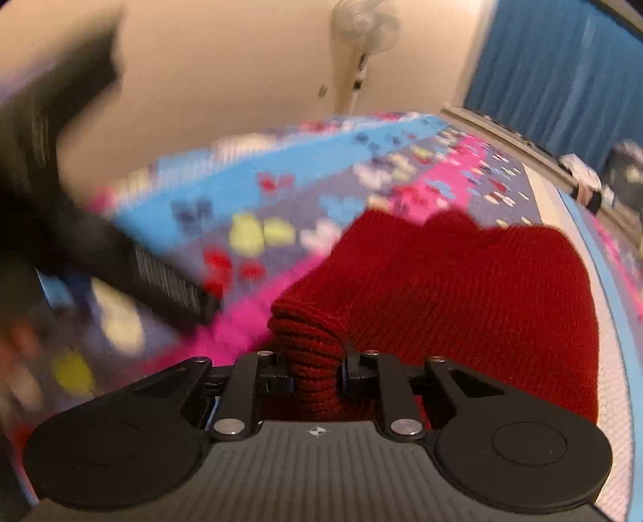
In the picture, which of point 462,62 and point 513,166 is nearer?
point 513,166

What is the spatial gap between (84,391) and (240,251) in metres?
0.192

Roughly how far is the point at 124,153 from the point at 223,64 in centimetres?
60.3

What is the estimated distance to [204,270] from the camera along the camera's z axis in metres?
0.257

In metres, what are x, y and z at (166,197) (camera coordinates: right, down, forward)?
(-0.183, -0.086, 0.324)

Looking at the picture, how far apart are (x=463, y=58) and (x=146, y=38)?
70.42 inches

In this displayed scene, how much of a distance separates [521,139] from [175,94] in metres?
2.384

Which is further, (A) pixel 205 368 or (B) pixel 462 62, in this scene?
(B) pixel 462 62

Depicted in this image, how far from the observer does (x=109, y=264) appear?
96 mm

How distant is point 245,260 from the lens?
27.9 centimetres

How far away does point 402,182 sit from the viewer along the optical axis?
523 mm

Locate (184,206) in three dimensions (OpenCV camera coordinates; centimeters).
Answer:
(-15.5, -7.2, 31.9)

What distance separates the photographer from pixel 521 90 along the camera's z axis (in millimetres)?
1699

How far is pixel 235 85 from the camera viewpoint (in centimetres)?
124.7

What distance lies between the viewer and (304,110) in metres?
1.784

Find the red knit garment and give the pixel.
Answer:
(461, 289)

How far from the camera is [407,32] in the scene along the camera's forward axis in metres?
1.466

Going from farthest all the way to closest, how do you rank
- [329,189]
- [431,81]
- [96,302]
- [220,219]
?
1. [431,81]
2. [329,189]
3. [220,219]
4. [96,302]
